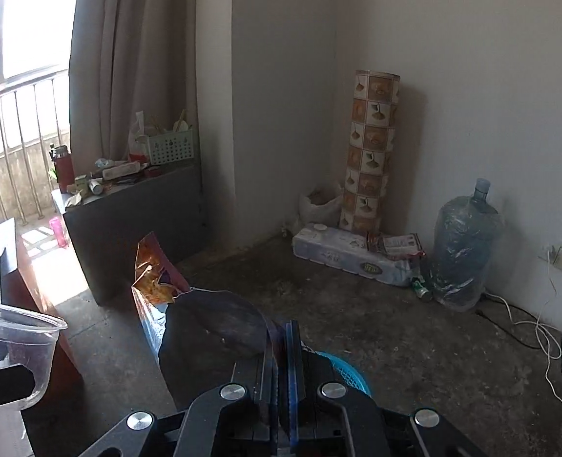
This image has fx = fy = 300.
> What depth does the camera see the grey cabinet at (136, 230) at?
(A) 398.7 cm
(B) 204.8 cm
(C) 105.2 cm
C
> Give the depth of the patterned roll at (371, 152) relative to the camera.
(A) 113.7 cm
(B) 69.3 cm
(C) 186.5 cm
A
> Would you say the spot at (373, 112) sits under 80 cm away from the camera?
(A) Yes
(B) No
B
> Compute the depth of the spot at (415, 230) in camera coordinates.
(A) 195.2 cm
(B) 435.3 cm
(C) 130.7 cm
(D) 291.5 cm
C
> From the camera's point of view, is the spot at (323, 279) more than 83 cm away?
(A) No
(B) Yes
B
